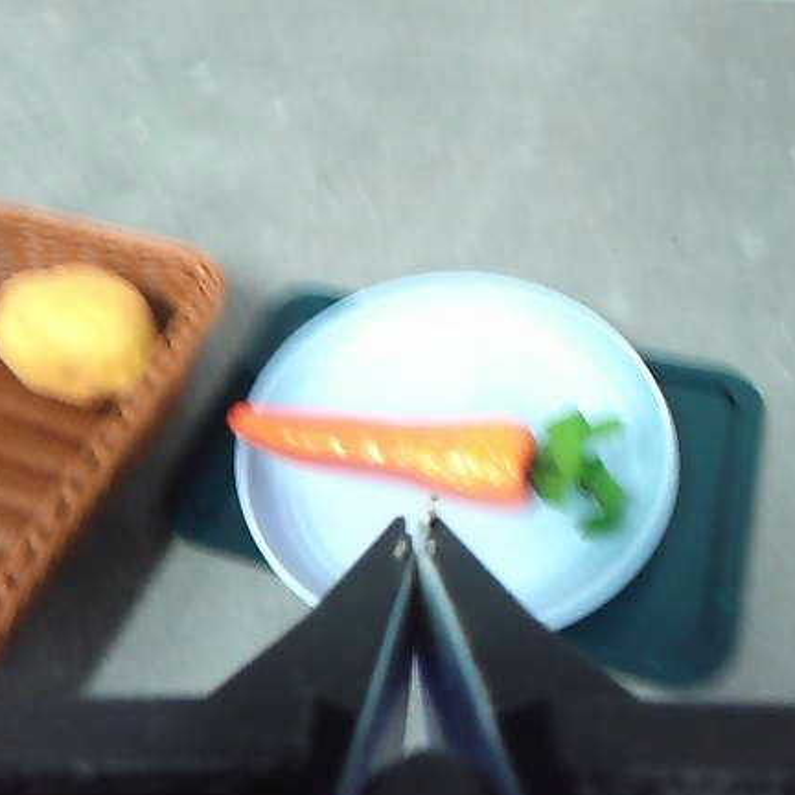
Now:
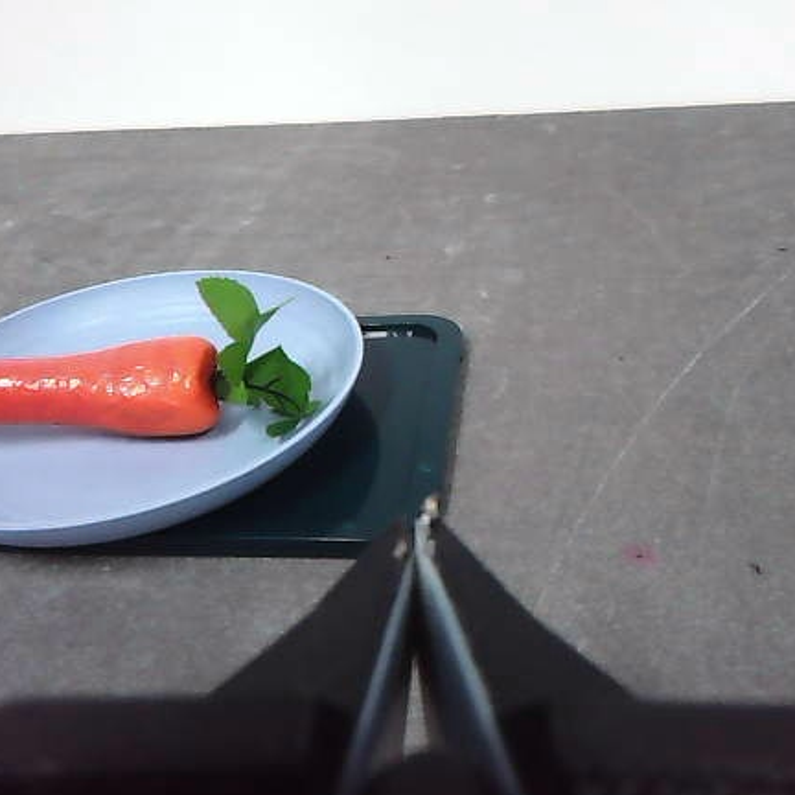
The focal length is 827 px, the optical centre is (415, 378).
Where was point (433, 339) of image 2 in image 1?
[729, 403]
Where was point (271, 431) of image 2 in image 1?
[577, 521]
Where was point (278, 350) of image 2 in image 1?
[603, 461]
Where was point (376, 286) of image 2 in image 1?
[666, 293]
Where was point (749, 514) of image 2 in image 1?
out of view
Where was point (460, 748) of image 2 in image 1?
on the gripper
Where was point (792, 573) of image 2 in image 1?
out of view
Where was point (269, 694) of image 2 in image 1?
on the gripper
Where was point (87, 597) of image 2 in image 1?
hidden
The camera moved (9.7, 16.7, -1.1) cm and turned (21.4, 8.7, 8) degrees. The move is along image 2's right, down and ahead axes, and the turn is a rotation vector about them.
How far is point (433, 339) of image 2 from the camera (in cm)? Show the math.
Match in image 1: (729, 403)
Lens distortion: small
Without the rotation = (729, 403) rotated by (-21.4, -8.7, -8) degrees = (631, 683)
Disparity in y = 683 - 339 = 344 px
Pixels from centre = 683 - 378 = 305 px
Depth = (focal length * move down - pixels from centre * move ahead) / disparity = (827 * 16.7 - 305 * (-1.1)) / 344 = (13810.9 - (-335.5)) / 344 = 14146.4 / 344 = 41.1 cm
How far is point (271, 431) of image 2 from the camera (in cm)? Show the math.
Match in image 1: (577, 521)
Lens distortion: small
Without the rotation = (577, 521) rotated by (-21.4, -8.7, -8) degrees = (506, 851)
Disparity in y = 851 - 431 = 420 px
Pixels from centre = 851 - 378 = 473 px
Depth = (focal length * move down - pixels from centre * move ahead) / disparity = (827 * 16.7 - 473 * (-1.1)) / 420 = (13810.9 - (-520.3)) / 420 = 14331.2 / 420 = 34.1 cm
